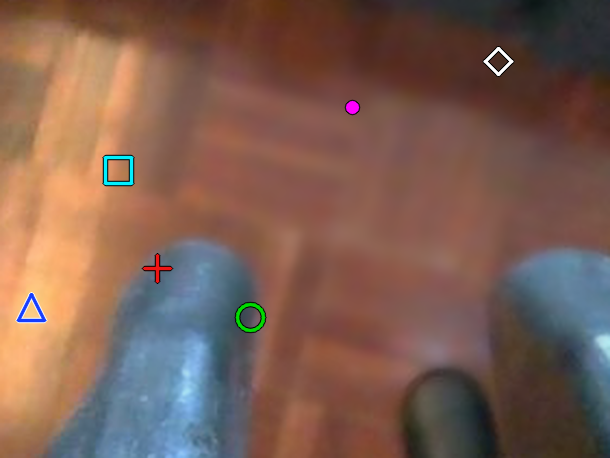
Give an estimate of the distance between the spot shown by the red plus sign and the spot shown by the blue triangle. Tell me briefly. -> I get 25 inches.
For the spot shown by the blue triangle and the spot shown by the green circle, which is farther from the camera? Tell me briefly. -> That would be the spot shown by the blue triangle.
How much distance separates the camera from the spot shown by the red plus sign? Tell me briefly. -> It's roughly 4 inches from the lens.
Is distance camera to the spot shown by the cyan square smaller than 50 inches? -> yep
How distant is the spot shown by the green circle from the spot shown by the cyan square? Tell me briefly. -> roughly 25 inches
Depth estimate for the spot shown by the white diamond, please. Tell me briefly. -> The camera is 27 inches from the spot shown by the white diamond.
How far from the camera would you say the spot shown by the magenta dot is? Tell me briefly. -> The depth is 28 inches.
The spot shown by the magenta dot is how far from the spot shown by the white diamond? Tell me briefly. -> Looks like 5 inches.
